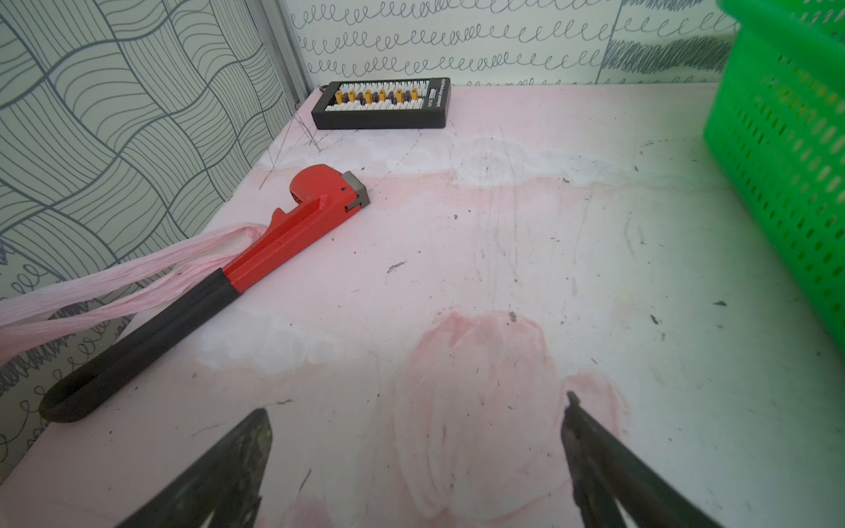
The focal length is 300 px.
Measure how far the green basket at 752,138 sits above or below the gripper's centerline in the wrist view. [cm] 6.6 centimetres up.
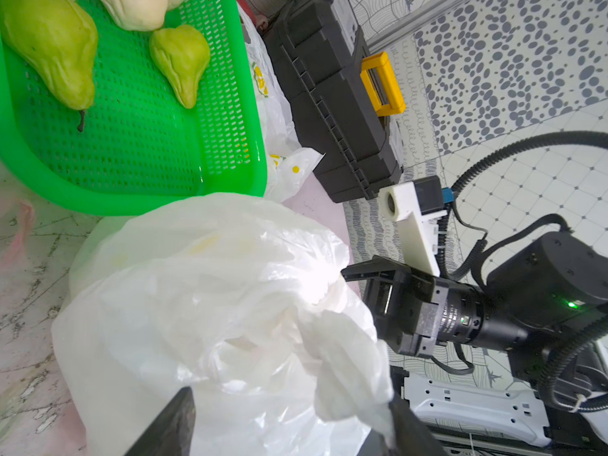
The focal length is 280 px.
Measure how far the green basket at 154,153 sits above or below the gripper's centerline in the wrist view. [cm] 2.3 centimetres up.
